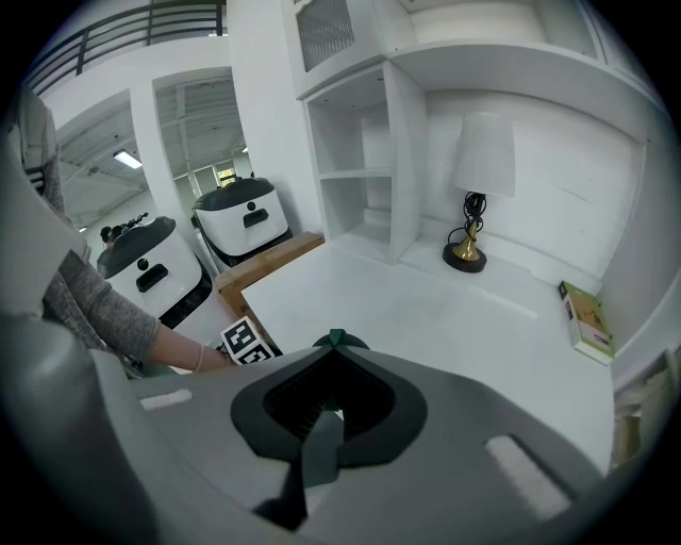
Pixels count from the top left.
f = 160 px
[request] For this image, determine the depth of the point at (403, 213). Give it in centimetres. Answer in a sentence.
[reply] The camera sees the point at (403, 213) at a depth of 39.3cm.
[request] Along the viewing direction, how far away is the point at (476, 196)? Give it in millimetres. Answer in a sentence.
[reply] The camera is separated from the point at (476, 196) by 300mm.
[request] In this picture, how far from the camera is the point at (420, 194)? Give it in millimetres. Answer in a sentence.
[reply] The z-distance from the camera to the point at (420, 194) is 441mm.
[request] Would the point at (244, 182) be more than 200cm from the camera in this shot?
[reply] nope
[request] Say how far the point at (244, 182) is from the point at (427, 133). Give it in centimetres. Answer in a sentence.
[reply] Going straight from the point at (244, 182) to the point at (427, 133) covers 94.5cm.
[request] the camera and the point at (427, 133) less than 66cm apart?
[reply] yep
